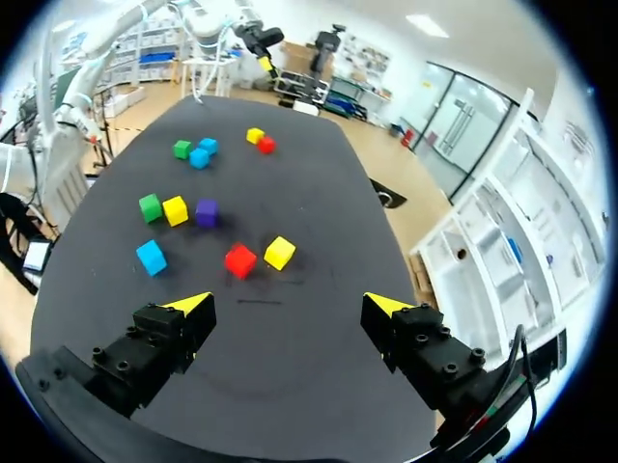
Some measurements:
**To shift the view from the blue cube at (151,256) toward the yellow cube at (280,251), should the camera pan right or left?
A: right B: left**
A

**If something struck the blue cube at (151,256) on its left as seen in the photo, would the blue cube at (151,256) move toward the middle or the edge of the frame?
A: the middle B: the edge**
A

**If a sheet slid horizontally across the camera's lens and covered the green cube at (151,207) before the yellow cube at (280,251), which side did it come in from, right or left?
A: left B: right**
A

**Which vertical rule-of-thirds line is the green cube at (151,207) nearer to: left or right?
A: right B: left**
B

